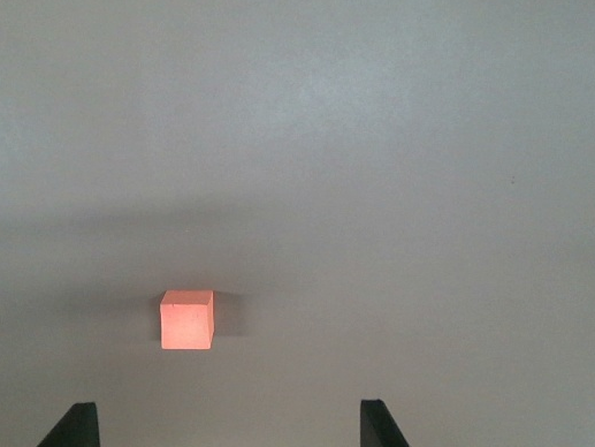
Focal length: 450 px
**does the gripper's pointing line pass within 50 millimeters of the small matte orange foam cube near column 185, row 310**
No

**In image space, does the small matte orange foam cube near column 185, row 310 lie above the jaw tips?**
Yes

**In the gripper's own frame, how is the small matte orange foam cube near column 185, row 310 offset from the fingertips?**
Left 78 millimeters, then down 67 millimeters, then forward 391 millimeters

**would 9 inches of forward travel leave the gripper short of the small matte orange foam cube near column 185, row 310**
Yes

